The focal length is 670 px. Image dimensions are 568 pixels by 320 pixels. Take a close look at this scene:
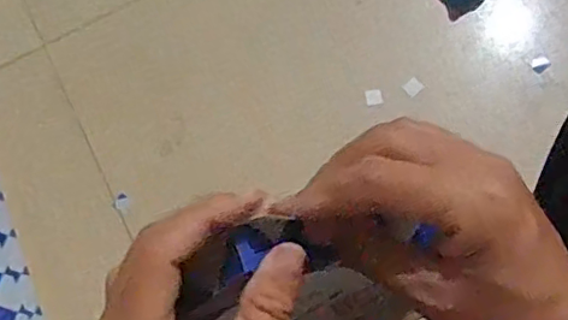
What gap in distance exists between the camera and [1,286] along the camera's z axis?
83.3cm

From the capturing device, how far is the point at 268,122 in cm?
88.1

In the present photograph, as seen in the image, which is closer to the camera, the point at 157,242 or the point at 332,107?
the point at 157,242

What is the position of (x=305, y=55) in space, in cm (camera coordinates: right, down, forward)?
(3.2, -14.2, 92.5)

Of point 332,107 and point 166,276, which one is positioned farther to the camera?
point 332,107

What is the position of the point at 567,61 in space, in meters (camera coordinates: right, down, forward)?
(0.364, -0.126, 0.823)

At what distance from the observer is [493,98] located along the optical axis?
0.824 meters

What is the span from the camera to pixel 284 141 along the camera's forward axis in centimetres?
86.0

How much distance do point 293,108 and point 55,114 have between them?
30.3cm

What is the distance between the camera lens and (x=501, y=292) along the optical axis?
256 mm

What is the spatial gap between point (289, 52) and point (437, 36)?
0.203 meters

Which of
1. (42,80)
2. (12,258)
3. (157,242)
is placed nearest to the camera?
(157,242)

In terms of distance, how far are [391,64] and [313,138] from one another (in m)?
0.148

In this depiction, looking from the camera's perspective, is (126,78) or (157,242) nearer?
(157,242)

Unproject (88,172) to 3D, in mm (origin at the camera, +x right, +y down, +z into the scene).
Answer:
(-241, 17, 879)

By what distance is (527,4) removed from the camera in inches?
33.58

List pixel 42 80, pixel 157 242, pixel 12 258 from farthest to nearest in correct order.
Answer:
pixel 42 80 → pixel 12 258 → pixel 157 242

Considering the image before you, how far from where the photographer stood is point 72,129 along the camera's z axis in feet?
2.951

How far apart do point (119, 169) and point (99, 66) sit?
5.90 inches

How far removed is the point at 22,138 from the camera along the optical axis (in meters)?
0.894

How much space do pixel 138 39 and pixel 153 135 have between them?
0.146m

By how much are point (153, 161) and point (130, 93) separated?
4.11 inches

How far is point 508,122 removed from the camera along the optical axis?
2.657 feet
